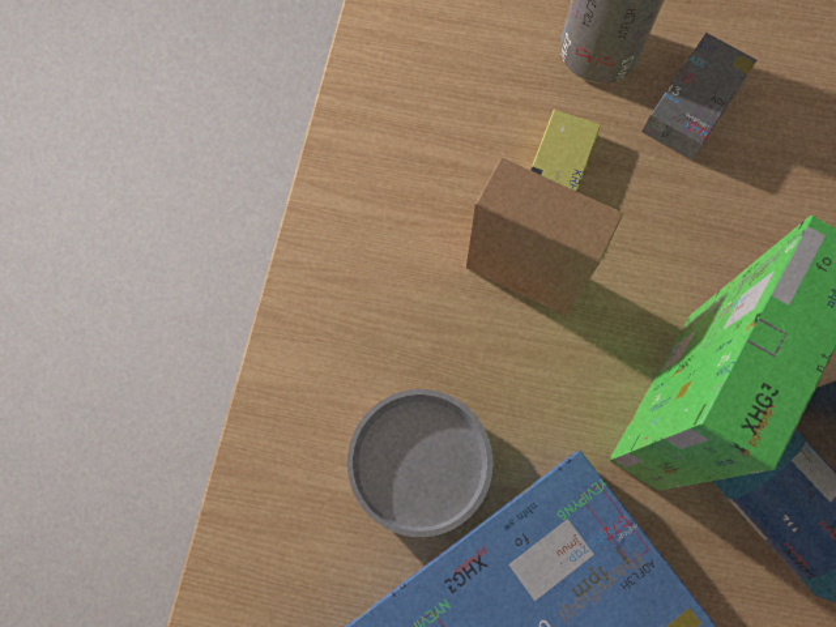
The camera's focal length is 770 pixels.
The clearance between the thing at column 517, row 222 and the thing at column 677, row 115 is 10.5 centimetres.
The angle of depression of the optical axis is 74 deg.
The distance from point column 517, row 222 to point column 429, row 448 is 14.5 centimetres.
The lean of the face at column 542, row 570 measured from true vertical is 90 deg.
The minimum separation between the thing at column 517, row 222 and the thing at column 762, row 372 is 6.3 centimetres.
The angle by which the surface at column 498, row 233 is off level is 90 deg.
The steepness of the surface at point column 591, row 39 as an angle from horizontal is 90 deg.
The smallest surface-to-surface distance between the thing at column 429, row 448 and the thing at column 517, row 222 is 7.8 centimetres.
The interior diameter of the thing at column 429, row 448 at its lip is 7.5 centimetres.
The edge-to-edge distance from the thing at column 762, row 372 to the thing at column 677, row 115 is 10.4 centimetres.
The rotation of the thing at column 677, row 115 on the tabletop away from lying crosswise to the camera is 56 deg.
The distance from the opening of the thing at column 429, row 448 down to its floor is 1.2 centimetres.
